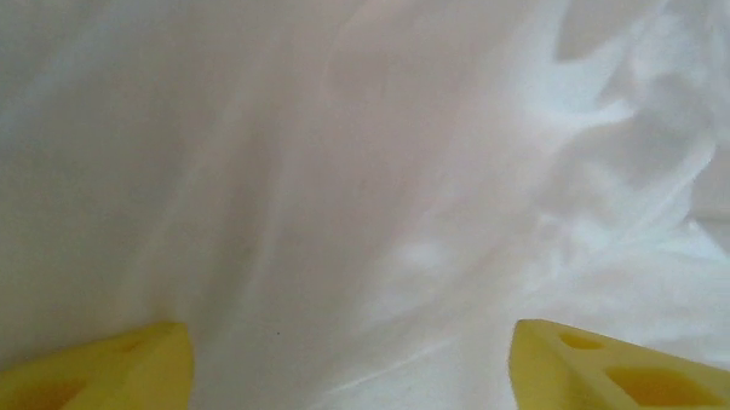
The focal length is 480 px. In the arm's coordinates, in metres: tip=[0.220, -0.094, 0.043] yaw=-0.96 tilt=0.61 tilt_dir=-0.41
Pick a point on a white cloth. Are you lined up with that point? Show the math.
White cloth: pixel (346, 126)
Going straight down, the gripper lands at: (292, 295)
Offset right in the image ≈ 0.015 m
Offset up in the image ≈ 0.041 m
Image right, in the arm's axes = (cos(yaw), sin(yaw)) = (cos(-0.96), sin(-0.96)) = (0.574, -0.819)
Image up, in the arm's axes = (-sin(yaw), cos(yaw)) = (0.819, 0.574)
Move = offset right * image right + offset up * image up = 0.015 * (0.574, -0.819) + 0.041 * (0.819, 0.574) = (0.042, 0.011) m
New position = tip + move = (0.220, -0.094) + (0.042, 0.011) = (0.262, -0.083) m
Length of the move = sqrt(0.042^2 + 0.011^2) = 0.043 m
Lined up (within 0.02 m)? 0.043 >= 0.02, so no
